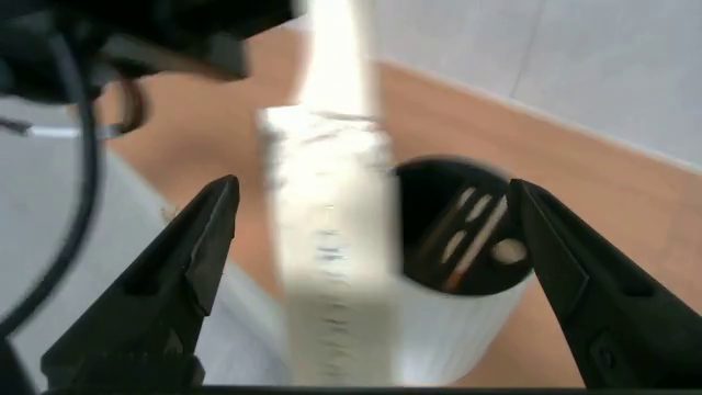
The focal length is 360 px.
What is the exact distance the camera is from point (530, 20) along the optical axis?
597 mm

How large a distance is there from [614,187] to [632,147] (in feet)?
0.290

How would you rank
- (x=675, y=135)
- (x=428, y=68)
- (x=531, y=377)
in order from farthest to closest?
(x=428, y=68), (x=675, y=135), (x=531, y=377)

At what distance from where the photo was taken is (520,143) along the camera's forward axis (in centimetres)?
66.3

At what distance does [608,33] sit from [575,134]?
0.173 metres

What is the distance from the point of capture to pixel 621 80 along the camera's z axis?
22.01 inches

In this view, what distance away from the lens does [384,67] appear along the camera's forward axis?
848mm

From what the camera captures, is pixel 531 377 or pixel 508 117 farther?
pixel 508 117

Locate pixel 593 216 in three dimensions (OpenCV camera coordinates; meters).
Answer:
(0.379, 0.031, 0.549)

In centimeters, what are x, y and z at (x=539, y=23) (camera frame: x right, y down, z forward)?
(31.7, -28.9, 59.1)

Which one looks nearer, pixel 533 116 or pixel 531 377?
pixel 531 377

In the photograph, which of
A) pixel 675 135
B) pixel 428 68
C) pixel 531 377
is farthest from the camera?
pixel 428 68

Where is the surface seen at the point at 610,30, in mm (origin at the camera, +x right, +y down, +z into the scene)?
(392, -250, 531)

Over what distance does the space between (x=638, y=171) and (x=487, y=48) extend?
0.333 metres

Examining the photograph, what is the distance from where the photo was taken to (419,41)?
0.767 meters

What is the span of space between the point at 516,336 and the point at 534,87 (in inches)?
18.04

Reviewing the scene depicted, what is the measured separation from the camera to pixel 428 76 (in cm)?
79.7

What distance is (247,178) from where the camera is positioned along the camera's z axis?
0.618 metres

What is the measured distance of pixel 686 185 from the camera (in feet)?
1.804

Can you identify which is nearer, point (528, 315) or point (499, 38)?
point (528, 315)

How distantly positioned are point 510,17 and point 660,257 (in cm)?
44.2

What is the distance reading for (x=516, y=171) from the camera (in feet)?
2.063

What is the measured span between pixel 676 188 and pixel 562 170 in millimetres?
159
